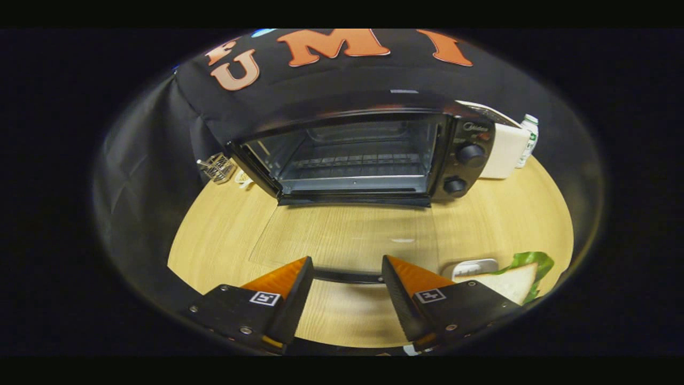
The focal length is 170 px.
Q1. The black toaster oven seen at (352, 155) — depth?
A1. Close to 37.2 centimeters.

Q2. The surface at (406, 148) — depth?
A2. Close to 34.5 centimeters.

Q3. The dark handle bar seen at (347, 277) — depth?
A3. Close to 24.3 centimeters.

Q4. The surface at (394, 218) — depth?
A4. Close to 27.9 centimeters.

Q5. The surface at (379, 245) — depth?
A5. Close to 26.2 centimeters.

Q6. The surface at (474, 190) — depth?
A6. Close to 26.8 centimeters.

